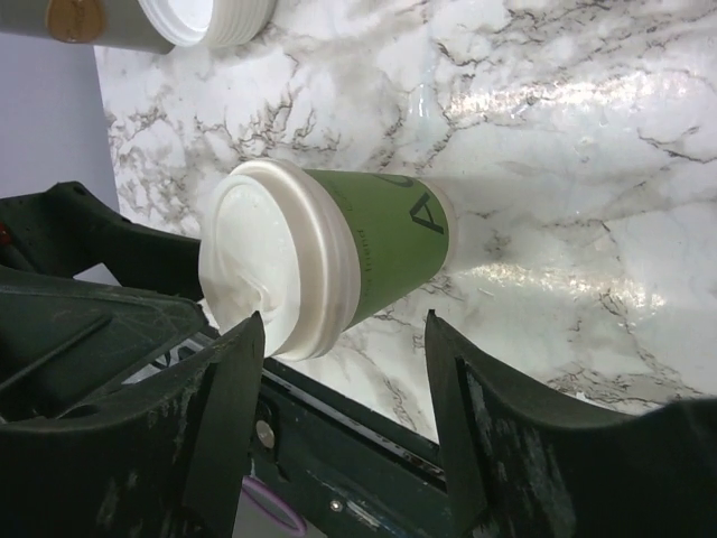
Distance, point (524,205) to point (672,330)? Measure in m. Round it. 0.08 m
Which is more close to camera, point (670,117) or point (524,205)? Point (670,117)
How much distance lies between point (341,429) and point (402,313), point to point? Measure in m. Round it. 0.14 m
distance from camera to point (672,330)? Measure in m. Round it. 0.19 m
